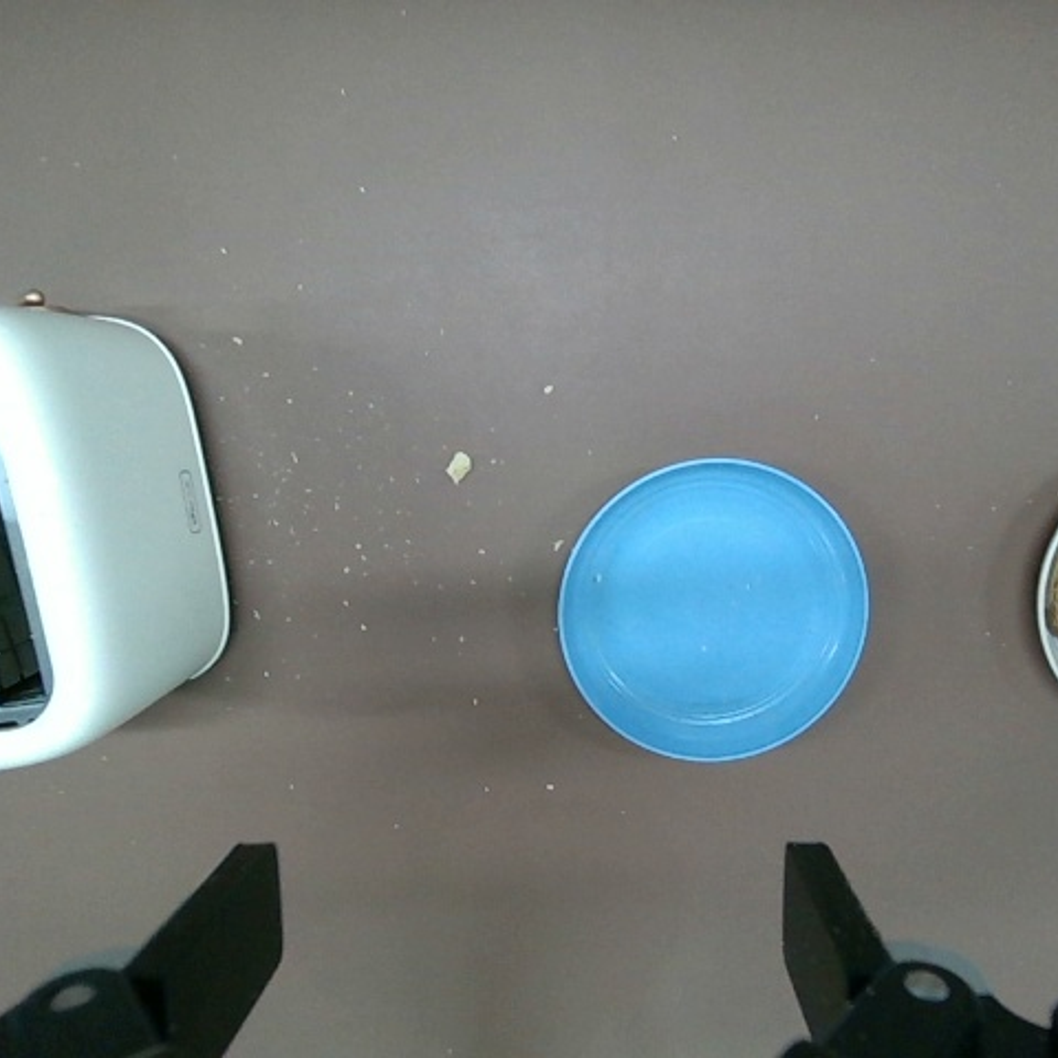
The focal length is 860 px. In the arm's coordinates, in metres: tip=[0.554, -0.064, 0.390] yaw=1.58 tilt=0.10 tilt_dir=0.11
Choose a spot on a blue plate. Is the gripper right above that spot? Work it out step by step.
Blue plate: pixel (717, 600)
Where the gripper would land: (567, 521)
Error right in the image ≈ 0.098 m
Error up in the image ≈ -0.054 m
Image right, in the arm's axes = (cos(yaw), sin(yaw)) = (cos(1.58), sin(1.58)) = (-0.009, 1.000)
Image up, in the arm's axes = (-sin(yaw), cos(yaw)) = (-1.000, -0.009)
Move = error right × image right + error up × image up = 0.098 × (-0.009, 1.000) + (-0.054) × (-1.000, -0.009) = (0.053, 0.098) m
Goal = tip + move = (0.554, -0.064) + (0.053, 0.098) = (0.607, 0.034) m
Length of the move = √(0.053² + 0.098²) = 0.111 m
Lined up (within 0.02 m)? 0.111 ≥ 0.02, so no
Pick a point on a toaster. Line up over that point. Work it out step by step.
Toaster: pixel (40, 450)
Where the gripper would land: (567, 521)
Error right in the image ≈ -0.234 m
Error up in the image ≈ 0.065 m
Image right, in the arm's axes = (cos(yaw), sin(yaw)) = (cos(1.58), sin(1.58)) = (-0.009, 1.000)
Image up, in the arm's axes = (-sin(yaw), cos(yaw)) = (-1.000, -0.009)
Move = error right × image right + error up × image up = -0.234 × (-0.009, 1.000) + 0.065 × (-1.000, -0.009) = (-0.063, -0.235) m
Goal = tip + move = (0.554, -0.064) + (-0.063, -0.235) = (0.491, -0.299) m
Length of the move = √((-0.063)² + (-0.235)²) = 0.243 m
Lined up already (within 0.02 m)? 0.243 ≥ 0.02, so no
